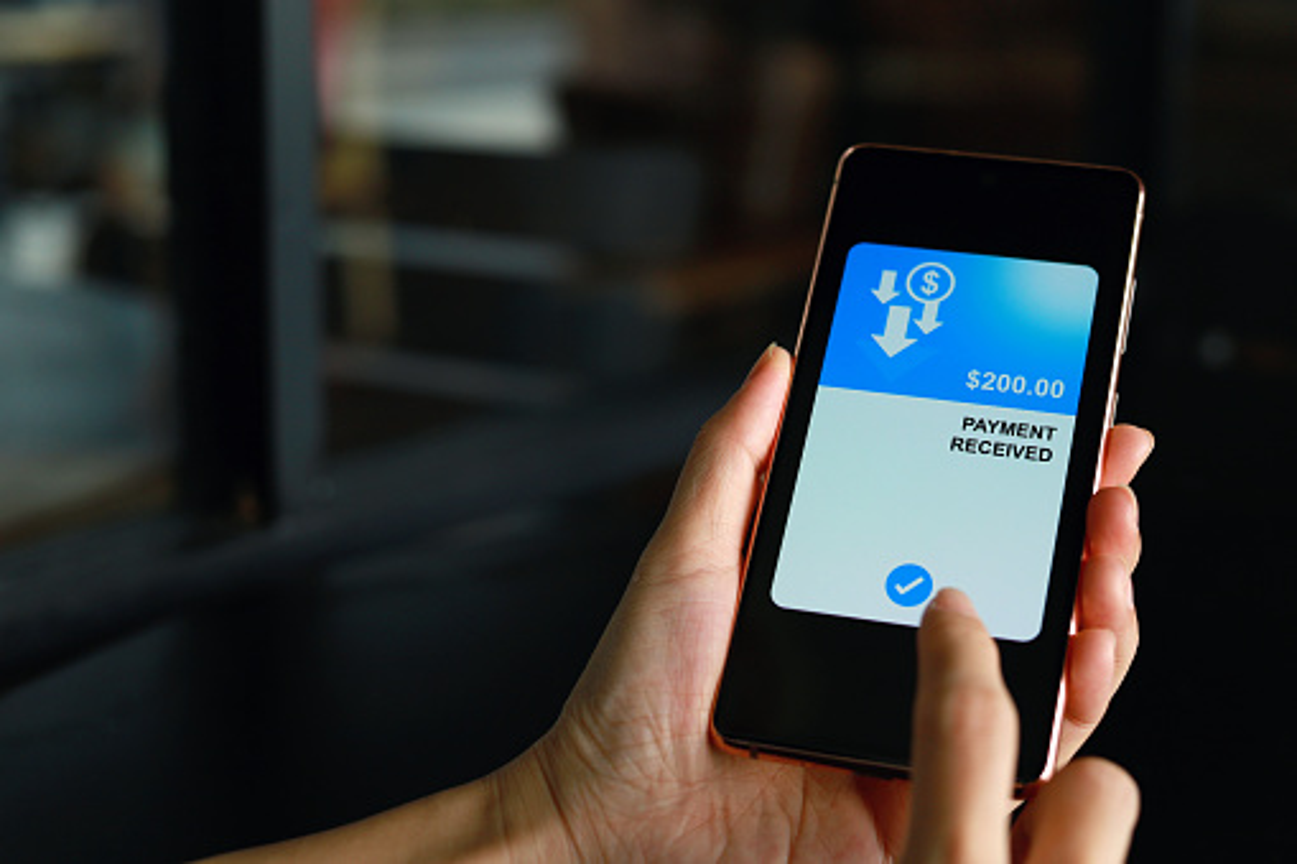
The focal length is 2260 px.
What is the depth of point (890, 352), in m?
0.546
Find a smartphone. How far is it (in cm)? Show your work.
Position in the image: (933, 447)
Endpoints: (831, 763), (1025, 161)
Apparent size = √((1025 − 831)² + (763 − 161)²) = 632 px
Actual size ≈ 15.0 cm
Depth = focal length × actual size ÷ apparent size = 2260 × 15.0 ÷ 632 = 53.6 cm
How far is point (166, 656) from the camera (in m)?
0.640
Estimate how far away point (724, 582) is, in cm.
52.6
